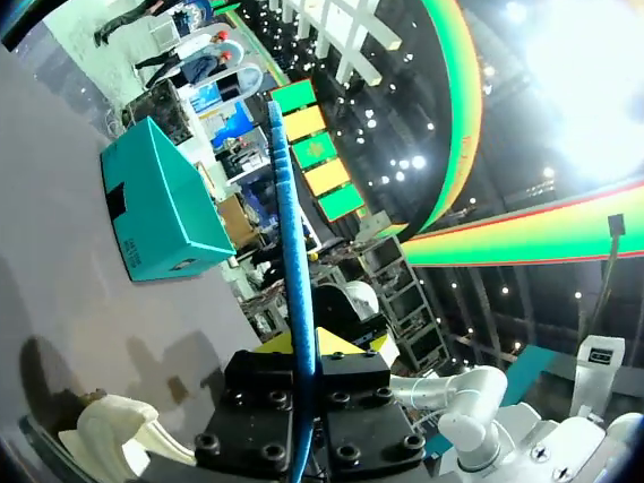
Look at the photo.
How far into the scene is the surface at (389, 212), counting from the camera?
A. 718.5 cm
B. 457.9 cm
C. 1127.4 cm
A.
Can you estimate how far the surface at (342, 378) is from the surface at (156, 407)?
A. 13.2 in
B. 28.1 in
A.
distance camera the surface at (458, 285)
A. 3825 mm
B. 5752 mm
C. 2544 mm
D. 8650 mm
B.
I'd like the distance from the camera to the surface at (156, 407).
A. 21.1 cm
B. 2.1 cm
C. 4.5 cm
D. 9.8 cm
A.
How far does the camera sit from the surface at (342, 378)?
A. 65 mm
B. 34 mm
A.
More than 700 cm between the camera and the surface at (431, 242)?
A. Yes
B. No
B.
